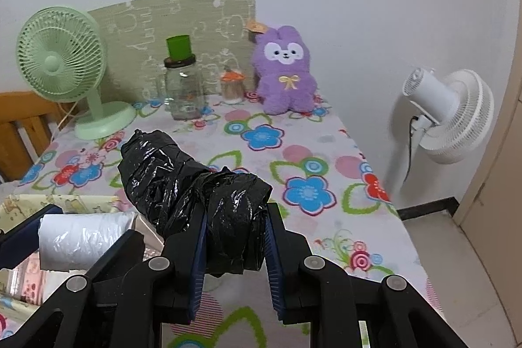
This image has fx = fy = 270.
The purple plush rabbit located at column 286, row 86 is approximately 12.1 cm in width.
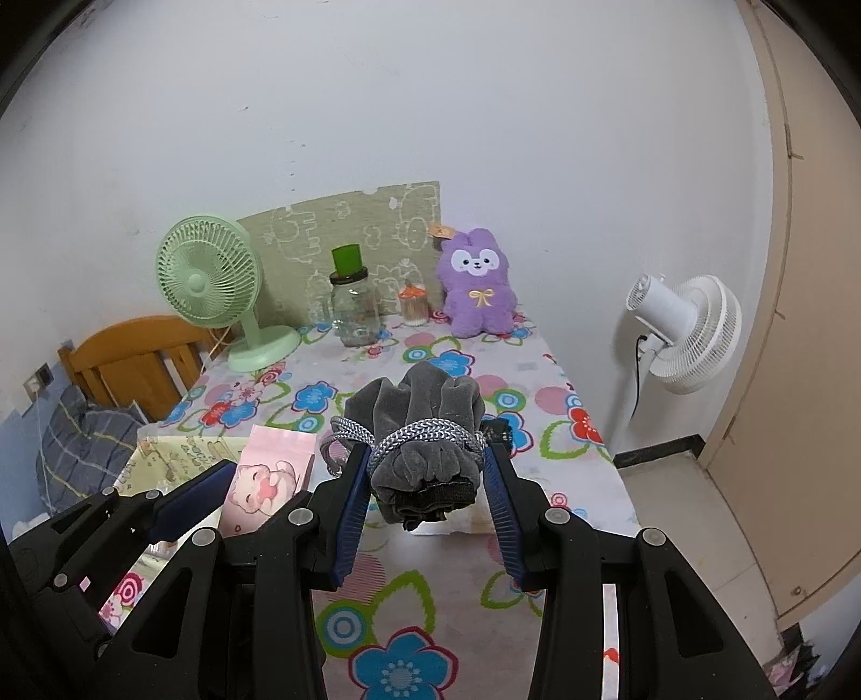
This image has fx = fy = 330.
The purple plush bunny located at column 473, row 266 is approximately 12.2 cm in width.
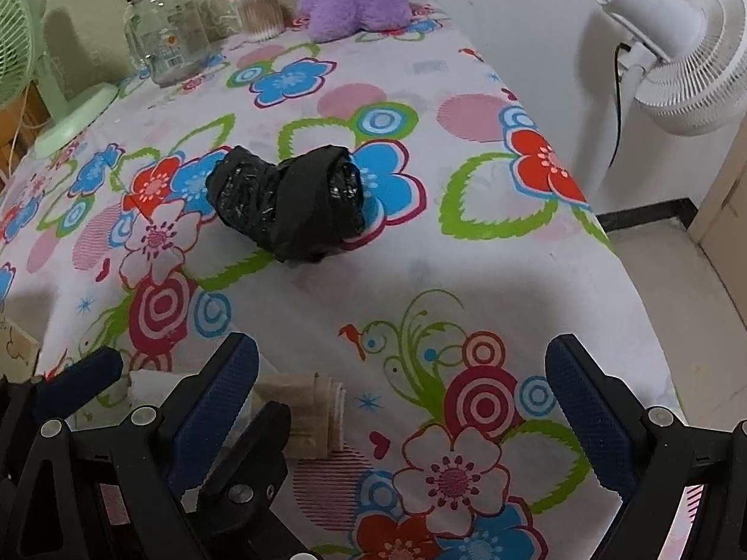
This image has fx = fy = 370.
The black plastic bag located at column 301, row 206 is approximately 4.6 cm in width.
